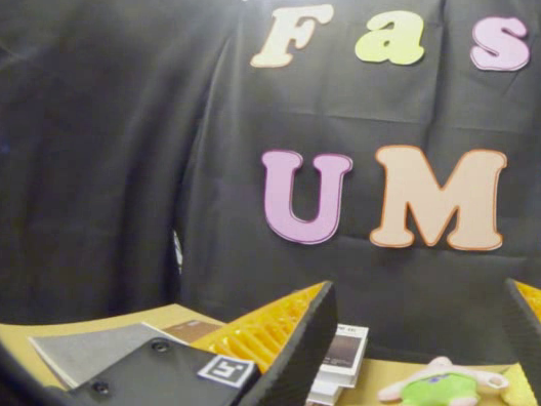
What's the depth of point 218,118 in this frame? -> About 49.5in.
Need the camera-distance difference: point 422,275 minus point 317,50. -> About -10.3in.
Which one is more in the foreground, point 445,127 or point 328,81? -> Point 445,127.
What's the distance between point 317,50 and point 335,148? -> About 17.5in.
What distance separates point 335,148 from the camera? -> About 40.4in.
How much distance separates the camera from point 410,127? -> About 35.5in.
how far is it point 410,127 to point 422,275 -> About 19.7in.
